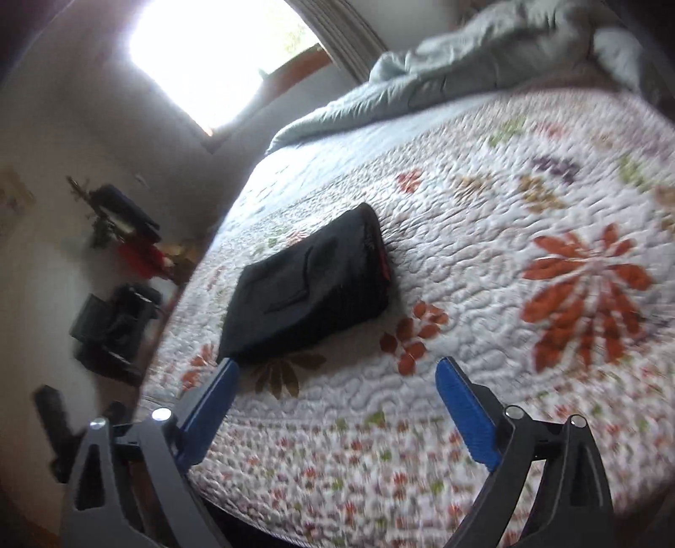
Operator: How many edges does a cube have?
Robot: A cube has 12 edges.
Operator: Which of these is closer to the viewer: pixel column 407, row 460 or pixel column 466, row 419?
Robot: pixel column 466, row 419
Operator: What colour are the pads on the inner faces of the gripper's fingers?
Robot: The pads on the gripper's fingers are blue.
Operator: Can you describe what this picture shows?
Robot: A gripper reaches toward a folded dark cloth item on a bed with a floral quilt, with rumpled bedding at the far side, a bright window behind and dark objects by the wall on the left.
Operator: For this photo, is pixel column 126, row 379 or pixel column 247, row 203 closer to the camera?
Robot: pixel column 247, row 203
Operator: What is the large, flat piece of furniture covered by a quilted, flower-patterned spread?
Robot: It is a bed.
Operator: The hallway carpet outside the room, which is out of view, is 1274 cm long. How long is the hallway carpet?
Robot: The hallway carpet is 1274 cm long.
Operator: How far off is the pants @ column 311, row 287 from pixel column 378, row 498? (in m) Just the number.
Robot: 0.240
Operator: Which sits closer to the camera, pixel column 378, row 498 or the pants @ column 311, row 287, in this frame?
Robot: pixel column 378, row 498
